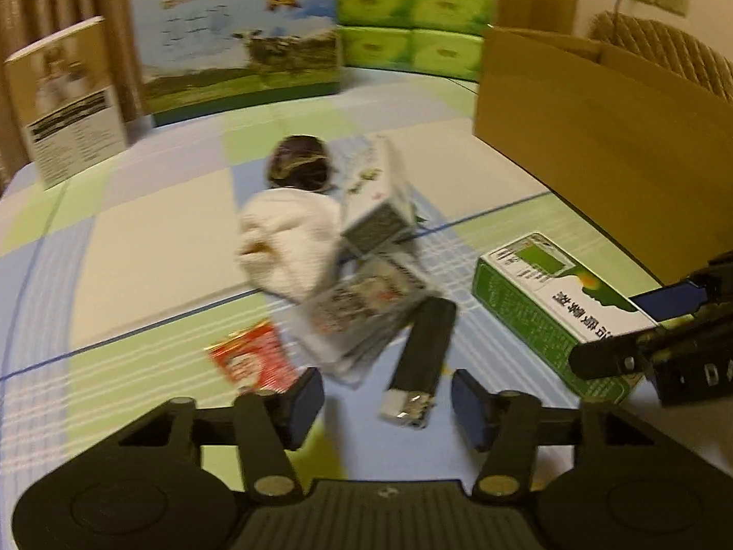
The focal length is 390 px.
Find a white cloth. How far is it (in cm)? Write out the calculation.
Pixel: (290, 228)
Edges: (240, 233), (338, 254)
Size in the image = sqrt((338 - 240)**2 + (254 - 233)**2) = 100 px
True size ~ 6.0 cm
Distance from the camera = focal length * true size / size in the image = 390 * 6.0 / 100 = 23.4 cm
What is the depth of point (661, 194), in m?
0.218
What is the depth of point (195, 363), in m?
0.192
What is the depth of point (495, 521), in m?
0.051
